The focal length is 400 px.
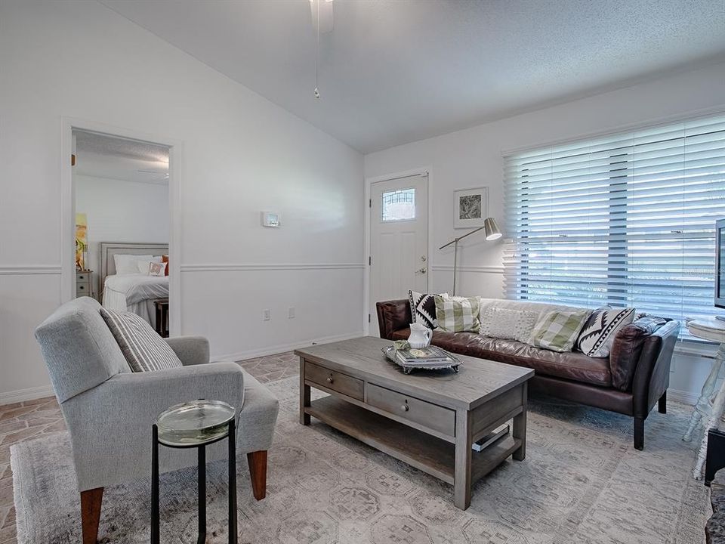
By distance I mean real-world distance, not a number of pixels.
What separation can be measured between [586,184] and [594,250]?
0.57 metres

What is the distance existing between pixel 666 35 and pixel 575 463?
2.66m

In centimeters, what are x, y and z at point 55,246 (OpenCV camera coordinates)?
(-241, -20, 310)

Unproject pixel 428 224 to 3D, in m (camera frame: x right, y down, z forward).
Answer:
(0.77, -0.56, 4.61)

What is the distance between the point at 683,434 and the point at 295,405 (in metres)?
2.48

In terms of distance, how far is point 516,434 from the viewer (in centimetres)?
212

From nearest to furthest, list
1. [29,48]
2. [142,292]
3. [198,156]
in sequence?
1. [29,48]
2. [198,156]
3. [142,292]

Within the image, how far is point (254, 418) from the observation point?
167cm

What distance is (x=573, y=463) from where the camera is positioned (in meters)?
2.08

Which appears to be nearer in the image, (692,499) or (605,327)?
(692,499)

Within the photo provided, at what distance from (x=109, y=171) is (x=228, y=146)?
3409mm

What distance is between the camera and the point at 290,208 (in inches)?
178

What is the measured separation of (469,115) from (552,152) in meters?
0.87

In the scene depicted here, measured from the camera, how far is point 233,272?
4.07 m

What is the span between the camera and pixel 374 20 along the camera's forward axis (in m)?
2.84

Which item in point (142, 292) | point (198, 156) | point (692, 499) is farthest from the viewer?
point (142, 292)

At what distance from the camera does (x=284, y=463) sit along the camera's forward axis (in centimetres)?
205

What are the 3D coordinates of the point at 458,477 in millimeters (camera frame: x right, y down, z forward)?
(408, 868, 1675)

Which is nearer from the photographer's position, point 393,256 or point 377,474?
point 377,474

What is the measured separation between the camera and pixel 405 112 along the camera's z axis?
4.06 meters

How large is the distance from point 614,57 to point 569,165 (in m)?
0.92

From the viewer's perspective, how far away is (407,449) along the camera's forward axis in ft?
6.39

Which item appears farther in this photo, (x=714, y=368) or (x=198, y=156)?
(x=198, y=156)
